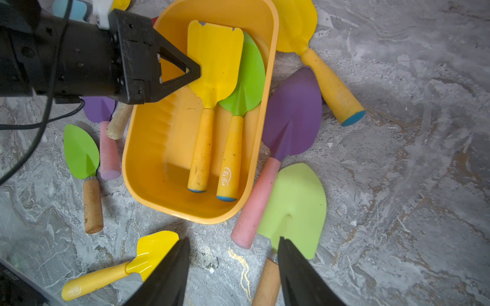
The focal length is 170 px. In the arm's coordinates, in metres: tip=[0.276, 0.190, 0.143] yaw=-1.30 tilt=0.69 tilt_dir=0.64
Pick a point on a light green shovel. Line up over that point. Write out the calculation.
Light green shovel: at (296, 207)
Where the gripper would land: (262, 215)
Gap right in the picture: about 0.038 m
Gap up in the picture: about 0.007 m
Picture right, in the arm's axes = (cos(yaw), sin(yaw)) = (cos(-1.30), sin(-1.30)) = (0.267, -0.964)
Picture up, in the arm's axes = (-sin(yaw), cos(yaw)) = (0.964, 0.267)
Move = gap right * picture right + gap up * picture up = 0.038 * (0.267, -0.964) + 0.007 * (0.964, 0.267) = (0.017, -0.035) m
Target = tip + move = (0.276, 0.190) + (0.017, -0.035) = (0.293, 0.155) m
Length of the move = sqrt(0.017^2 + (-0.035)^2) = 0.039 m
Lined up before the move (within 0.02 m)? 0.039 >= 0.02, so no
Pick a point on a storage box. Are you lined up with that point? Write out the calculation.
Storage box: at (133, 148)
Where the gripper would land: (262, 215)
Gap right in the picture: about -0.167 m
Gap up in the picture: about 0.074 m
Picture right, in the arm's axes = (cos(yaw), sin(yaw)) = (cos(-1.30), sin(-1.30)) = (0.267, -0.964)
Picture up, in the arm's axes = (-sin(yaw), cos(yaw)) = (0.964, 0.267)
Move = gap right * picture right + gap up * picture up = -0.167 * (0.267, -0.964) + 0.074 * (0.964, 0.267) = (0.027, 0.181) m
Target = tip + move = (0.276, 0.190) + (0.027, 0.181) = (0.303, 0.371) m
Length of the move = sqrt(0.027^2 + 0.181^2) = 0.183 m
Lined up (within 0.02 m)? 0.183 >= 0.02, so no
